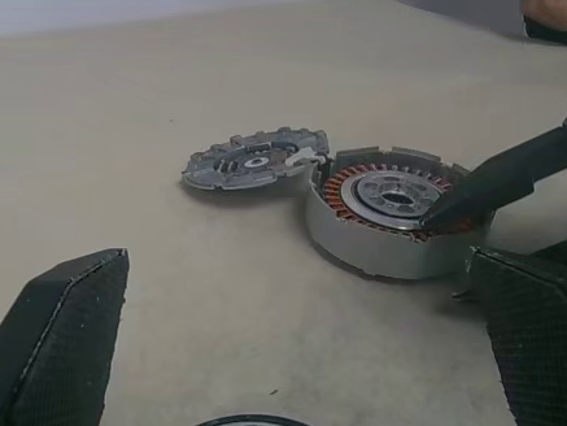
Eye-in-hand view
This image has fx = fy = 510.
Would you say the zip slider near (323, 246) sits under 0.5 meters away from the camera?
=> Can't see any zip slider.
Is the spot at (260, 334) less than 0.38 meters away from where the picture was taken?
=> Yes.
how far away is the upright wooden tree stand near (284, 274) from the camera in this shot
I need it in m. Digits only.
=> Upright wooden tree stand not visible.
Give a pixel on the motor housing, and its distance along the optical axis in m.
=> (392, 212), 0.239 meters
